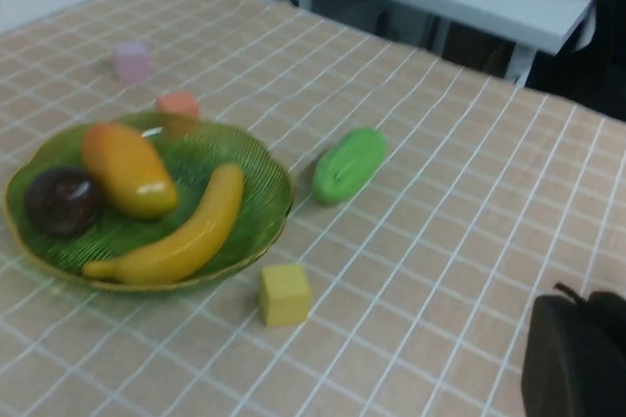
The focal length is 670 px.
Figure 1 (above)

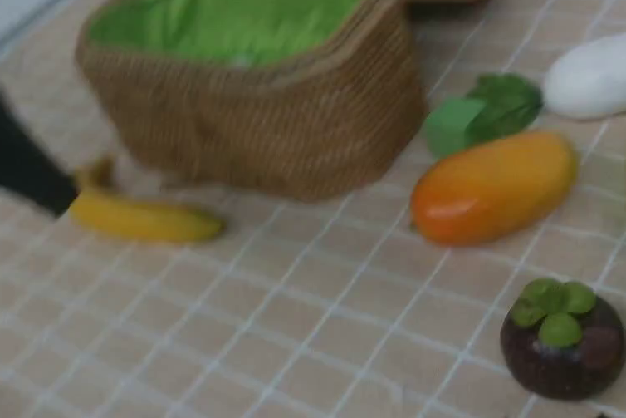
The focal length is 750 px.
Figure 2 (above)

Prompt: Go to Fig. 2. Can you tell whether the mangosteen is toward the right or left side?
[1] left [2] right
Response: [2]

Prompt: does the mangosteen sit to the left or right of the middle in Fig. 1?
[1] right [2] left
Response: [2]

